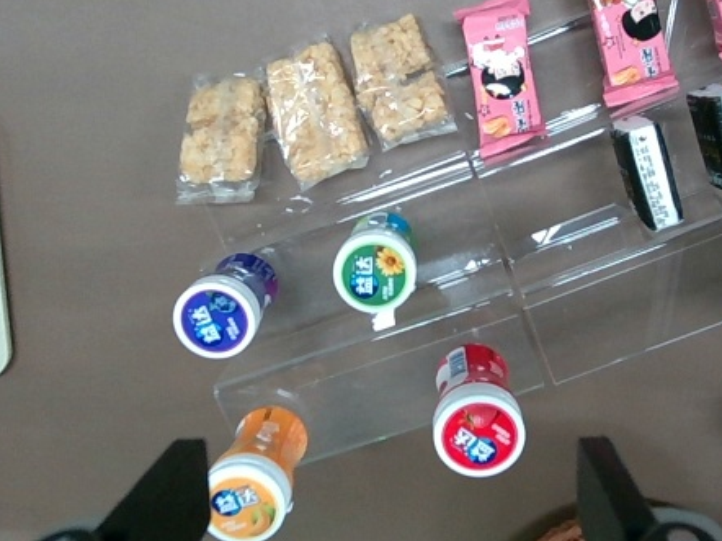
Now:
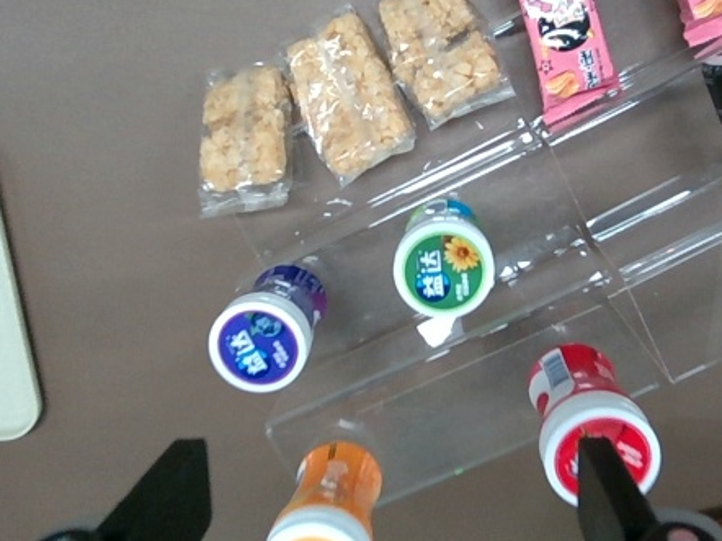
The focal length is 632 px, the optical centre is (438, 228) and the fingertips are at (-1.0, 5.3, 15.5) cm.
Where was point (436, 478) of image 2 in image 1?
[355, 445]
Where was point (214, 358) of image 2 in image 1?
[177, 326]
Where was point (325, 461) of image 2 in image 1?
[261, 421]
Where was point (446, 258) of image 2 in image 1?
[377, 264]
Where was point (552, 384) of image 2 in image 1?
[452, 375]
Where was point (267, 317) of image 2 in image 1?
[224, 297]
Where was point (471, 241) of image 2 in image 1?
[398, 252]
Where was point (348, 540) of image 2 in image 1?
[272, 483]
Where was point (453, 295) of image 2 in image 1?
[380, 294]
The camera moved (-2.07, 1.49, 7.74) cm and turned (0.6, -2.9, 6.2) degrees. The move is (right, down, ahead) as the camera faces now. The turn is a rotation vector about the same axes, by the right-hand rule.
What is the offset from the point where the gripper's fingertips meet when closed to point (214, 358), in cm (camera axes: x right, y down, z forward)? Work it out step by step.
In image 1: (177, 326)
Lens distortion: small, but the parallax is too slight for a reliable depth
Estimated depth ~ 35.3 cm
Right of the camera = (x - centre x) * depth / focal length = (214 - 438) * 35.3 / 632 = -12.5 cm
Down from the camera = (y - centre y) * depth / focal length = (358 - 228) * 35.3 / 632 = 7.3 cm
From the fingertips = (right, down, depth) - fingertips = (-12.5, 7.3, 35.3) - (-1.0, 5.3, 15.5) = (-11.5, 2.0, 19.8) cm
Would the fingertips close on that exact spot? no
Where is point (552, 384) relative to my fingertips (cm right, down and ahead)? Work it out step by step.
In image 1: (452, 375)
Lens distortion: small
Corrected for the turn = (452, 375) rotated by (-0.6, 2.9, -6.2) degrees = (500, 378)
Parallax in x = 500 - 552 = -52 px
Pixels from centre = 500 - 438 = 62 px
Depth = (focal length * move right - pixels from centre * move ahead) / parallax = (632 * (-2.07) - 62 * 7.74) / (-52) = (-1308.24 - 479.88) / (-52) = -1788.12 / (-52) = 34.4 cm
Right of the camera = (x - centre x) * depth / focal length = (552 - 438) * 34.4 / 632 = 6.2 cm
Down from the camera = (y - centre y) * depth / focal length = (384 - 228) * 34.4 / 632 = 8.5 cm
From the fingertips = (right, down, depth) - fingertips = (6.2, 8.5, 34.4) - (-1.0, 5.3, 15.5) = (7.2, 3.2, 18.9) cm
Would the fingertips close on that exact spot? no
